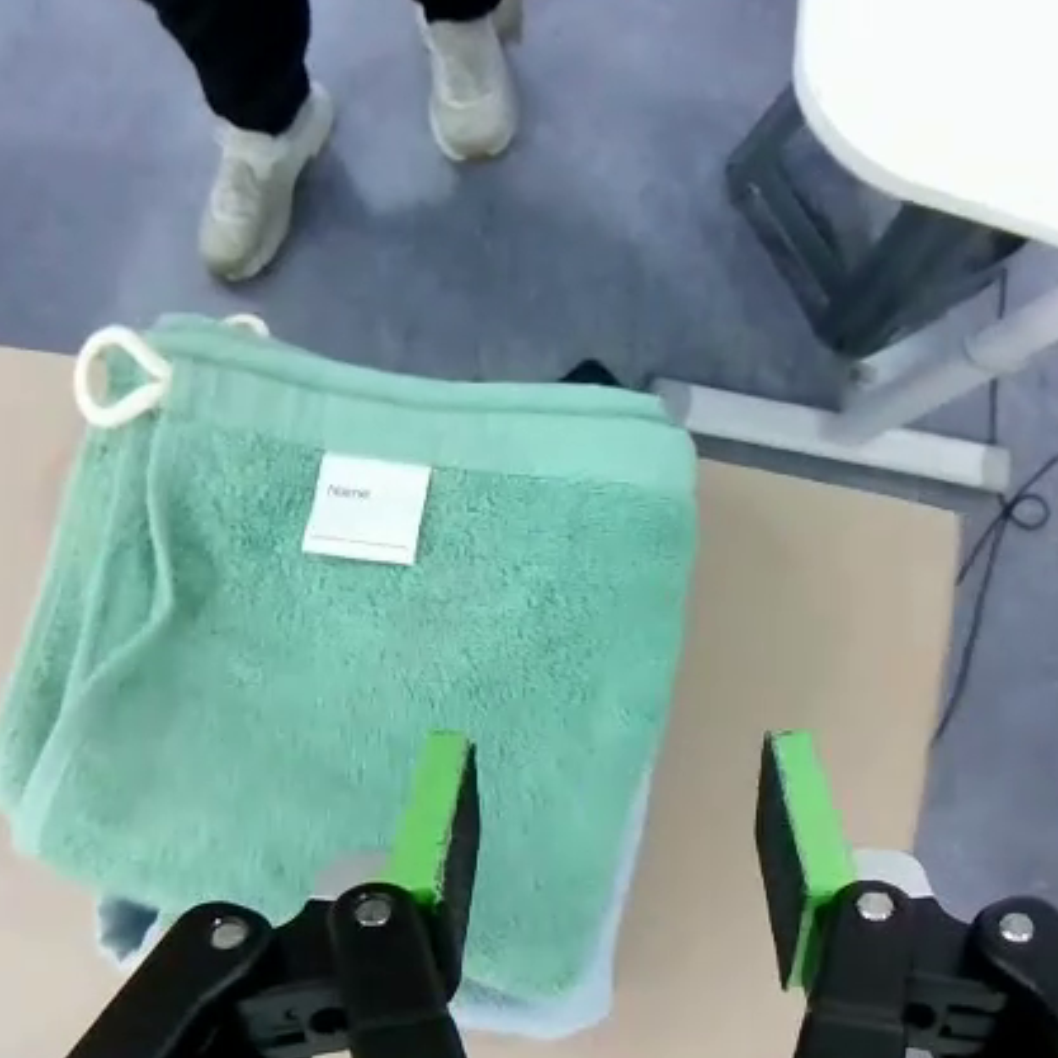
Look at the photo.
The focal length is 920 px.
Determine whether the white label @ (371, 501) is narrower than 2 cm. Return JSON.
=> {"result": false}
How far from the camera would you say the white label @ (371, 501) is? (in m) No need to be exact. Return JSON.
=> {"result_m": 0.26}
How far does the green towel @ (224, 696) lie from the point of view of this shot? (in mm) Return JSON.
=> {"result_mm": 241}
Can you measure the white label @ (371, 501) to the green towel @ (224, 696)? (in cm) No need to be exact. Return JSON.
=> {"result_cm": 7}
